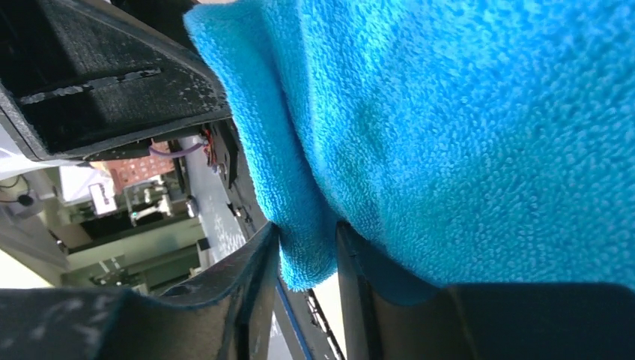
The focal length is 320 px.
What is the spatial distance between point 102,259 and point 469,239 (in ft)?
15.295

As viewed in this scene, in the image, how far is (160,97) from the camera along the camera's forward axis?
0.126 meters

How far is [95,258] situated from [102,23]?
15.077 ft

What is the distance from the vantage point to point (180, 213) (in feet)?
13.306

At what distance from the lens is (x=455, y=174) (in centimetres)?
7.4

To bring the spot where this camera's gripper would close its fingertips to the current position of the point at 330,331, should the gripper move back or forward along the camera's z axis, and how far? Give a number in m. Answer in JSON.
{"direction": "forward", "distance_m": 0.074}

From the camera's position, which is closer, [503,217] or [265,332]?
[503,217]

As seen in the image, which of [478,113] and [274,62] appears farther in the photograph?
[274,62]

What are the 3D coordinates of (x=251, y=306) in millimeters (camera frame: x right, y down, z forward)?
(-17, 32, 83)

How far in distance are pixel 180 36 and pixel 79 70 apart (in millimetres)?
75

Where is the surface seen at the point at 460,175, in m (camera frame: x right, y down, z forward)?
(0.032, -0.001, 0.073)

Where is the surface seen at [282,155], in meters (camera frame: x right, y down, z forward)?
(-0.013, -0.010, 0.119)

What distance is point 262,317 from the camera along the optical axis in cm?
10.0

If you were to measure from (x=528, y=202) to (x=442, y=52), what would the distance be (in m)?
0.034

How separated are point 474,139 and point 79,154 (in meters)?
0.143

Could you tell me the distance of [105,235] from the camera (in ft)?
12.631

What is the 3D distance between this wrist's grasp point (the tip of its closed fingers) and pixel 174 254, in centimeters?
461.8

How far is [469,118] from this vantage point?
0.066m

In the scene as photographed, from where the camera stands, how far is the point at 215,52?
10.7 centimetres

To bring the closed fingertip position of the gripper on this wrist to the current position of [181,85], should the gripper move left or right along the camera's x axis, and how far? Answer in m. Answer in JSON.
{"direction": "left", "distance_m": 0.049}

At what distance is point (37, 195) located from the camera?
28.35 inches

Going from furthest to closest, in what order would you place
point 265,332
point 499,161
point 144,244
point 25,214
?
point 144,244 > point 25,214 > point 265,332 > point 499,161

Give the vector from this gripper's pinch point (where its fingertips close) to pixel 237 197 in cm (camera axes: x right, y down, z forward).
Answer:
(-8.2, -0.4, 19.8)

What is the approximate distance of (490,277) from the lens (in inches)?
2.91

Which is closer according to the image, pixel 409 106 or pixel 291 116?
pixel 409 106

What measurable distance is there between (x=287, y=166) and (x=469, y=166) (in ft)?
0.222

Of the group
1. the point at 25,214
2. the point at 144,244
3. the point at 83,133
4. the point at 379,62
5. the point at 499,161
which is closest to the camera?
the point at 499,161
